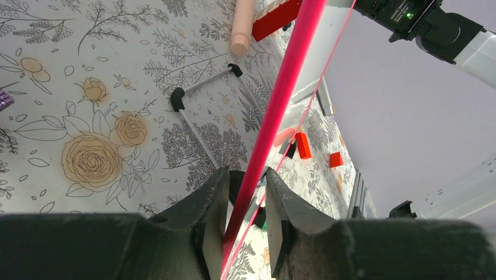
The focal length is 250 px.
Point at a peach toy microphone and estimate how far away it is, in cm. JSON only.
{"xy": [238, 27], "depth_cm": 38.0}
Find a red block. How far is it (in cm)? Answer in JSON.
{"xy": [278, 14], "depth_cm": 43.1}
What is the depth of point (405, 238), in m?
0.03
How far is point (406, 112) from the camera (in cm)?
74.2
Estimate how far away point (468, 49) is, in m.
0.37
